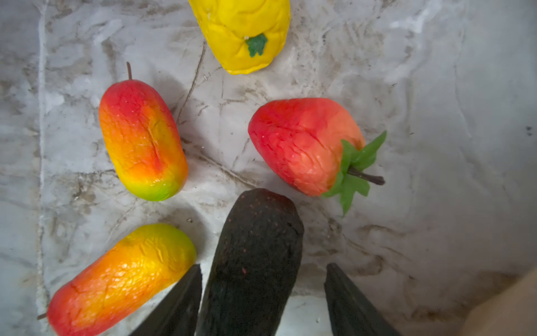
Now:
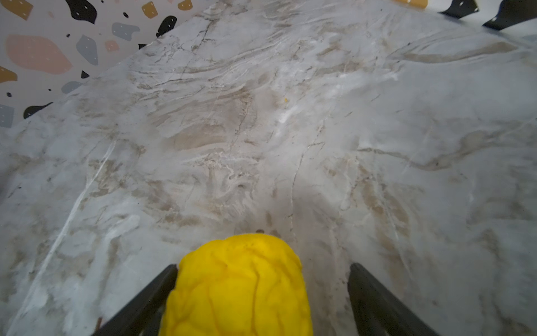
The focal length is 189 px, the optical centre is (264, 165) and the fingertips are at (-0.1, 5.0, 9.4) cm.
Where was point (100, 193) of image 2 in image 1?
[64, 14]
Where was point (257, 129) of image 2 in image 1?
out of view
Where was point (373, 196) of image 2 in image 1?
out of view
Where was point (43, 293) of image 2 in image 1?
[56, 95]
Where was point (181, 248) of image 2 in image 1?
[172, 28]
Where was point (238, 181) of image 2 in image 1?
out of view
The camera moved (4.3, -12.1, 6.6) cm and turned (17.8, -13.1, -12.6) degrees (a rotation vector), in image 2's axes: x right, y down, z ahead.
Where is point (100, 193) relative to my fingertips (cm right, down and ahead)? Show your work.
Same point in image 1: (64, 14)
Lens distortion: small, but non-square pixels can throw off triangulation
Depth by eye ≈ 17.5 cm
Right of the camera = (x - centre x) * depth / focal length = (100 - 264) * 17.5 / 189 = -15.2 cm
Down from the camera = (y - centre y) * depth / focal length = (193 - 165) * 17.5 / 189 = 2.6 cm
Offset = (right, down, depth) - fingertips = (-15.2, 2.6, 17.5) - (-0.1, 5.0, 9.4) = (-15.1, -2.4, 8.1) cm
Between the fingers? no
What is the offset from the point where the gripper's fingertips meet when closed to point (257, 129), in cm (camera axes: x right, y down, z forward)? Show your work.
Same point in image 1: out of view, so can't triangulate
Depth by eye ≈ 17.3 cm
Right of the camera ≈ -0.6 cm
Down from the camera ≈ -3.1 cm
Offset = (right, down, depth) - fingertips = (-0.6, -3.1, 17.3) - (-0.1, 5.0, 9.4) = (-0.5, -8.1, 7.9) cm
Between the fingers? no
